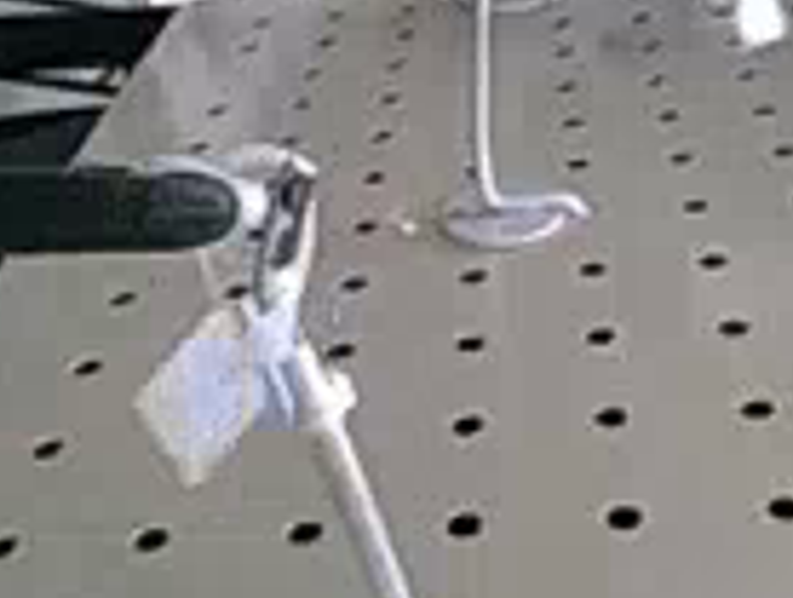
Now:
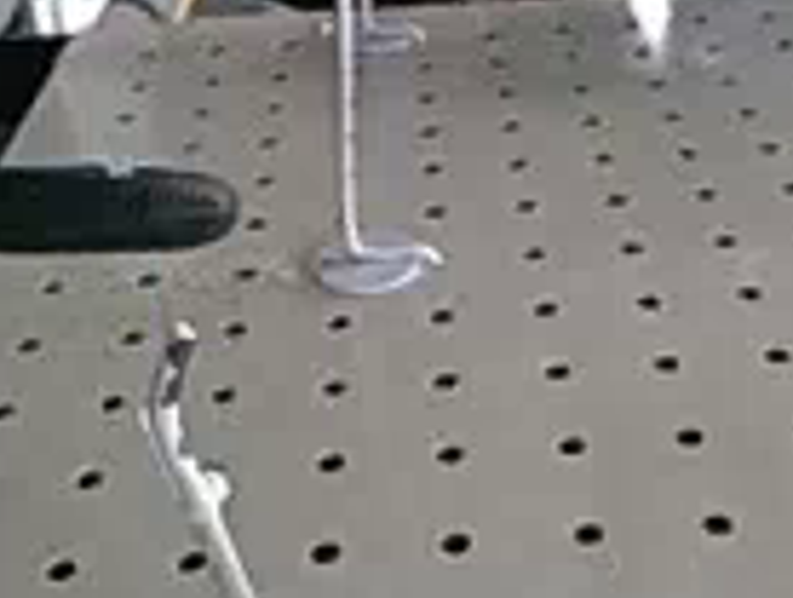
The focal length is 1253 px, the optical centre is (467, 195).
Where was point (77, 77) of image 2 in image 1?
[179, 45]
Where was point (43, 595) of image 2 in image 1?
[129, 566]
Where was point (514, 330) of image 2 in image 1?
[678, 283]
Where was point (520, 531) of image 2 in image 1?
[701, 505]
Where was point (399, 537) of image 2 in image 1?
[553, 509]
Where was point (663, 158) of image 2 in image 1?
out of view
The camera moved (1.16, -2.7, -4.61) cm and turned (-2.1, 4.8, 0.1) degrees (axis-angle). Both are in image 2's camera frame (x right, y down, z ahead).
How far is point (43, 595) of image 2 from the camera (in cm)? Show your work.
Same point in image 1: (129, 566)
Lens distortion: small
Without the rotation = (129, 566) rotated by (2.1, -4.8, -0.1) degrees = (18, 526)
Shift in y = 526 - 595 = -69 px
Pixels from centre = 526 - 195 = 331 px
Depth = (focal length * move down - pixels from centre * move ahead) / shift = (1253 * (-2.7) - 331 * (-4.61)) / (-69) = (-3383.1 - (-1525.91)) / (-69) = -1857.19 / (-69) = 26.9 cm
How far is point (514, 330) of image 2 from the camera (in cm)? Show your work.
Same point in image 1: (678, 283)
Lens distortion: small
Without the rotation = (678, 283) rotated by (2.1, -4.8, -0.1) degrees = (571, 236)
Shift in y = 236 - 330 = -94 px
Pixels from centre = 236 - 195 = 41 px
Depth = (focal length * move down - pixels from centre * move ahead) / shift = (1253 * (-2.7) - 41 * (-4.61)) / (-94) = (-3383.1 - (-189.01)) / (-94) = -3194.09 / (-94) = 34.0 cm
